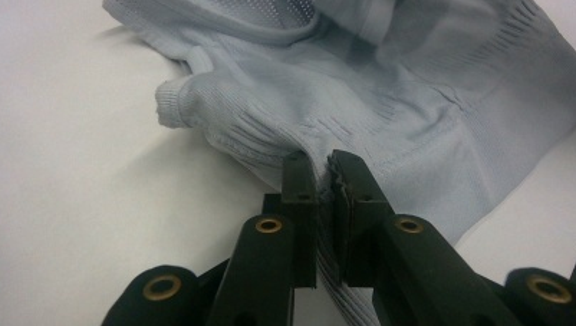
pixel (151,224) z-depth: 16.2 cm.
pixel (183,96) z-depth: 12.6 cm.
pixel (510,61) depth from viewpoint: 20.5 cm.
